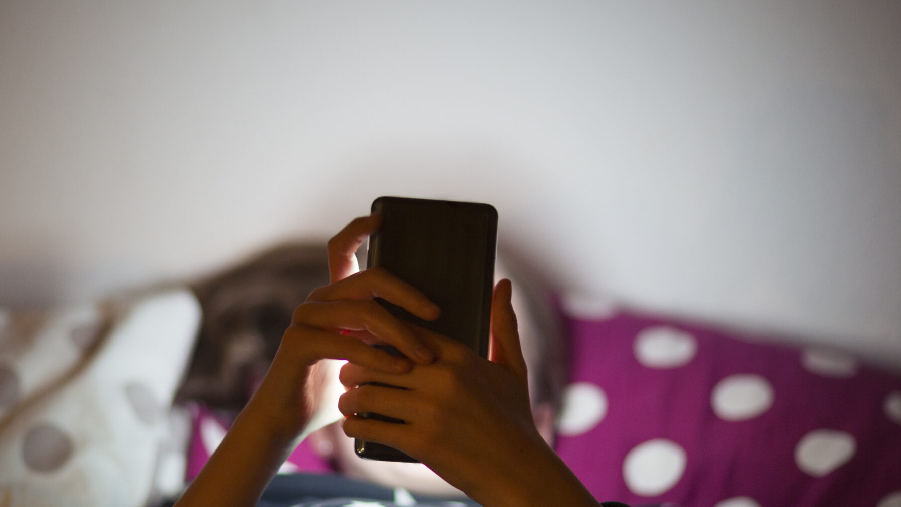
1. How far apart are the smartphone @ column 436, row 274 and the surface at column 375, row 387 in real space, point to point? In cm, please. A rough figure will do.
It comes to 8 cm.
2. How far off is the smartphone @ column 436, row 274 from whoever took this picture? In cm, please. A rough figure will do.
Looks like 53 cm.
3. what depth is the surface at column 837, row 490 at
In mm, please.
I'd say 745 mm.
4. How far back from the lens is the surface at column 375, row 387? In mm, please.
The surface at column 375, row 387 sits about 490 mm away.
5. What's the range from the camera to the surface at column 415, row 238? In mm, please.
536 mm or so.
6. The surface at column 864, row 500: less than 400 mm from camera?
No
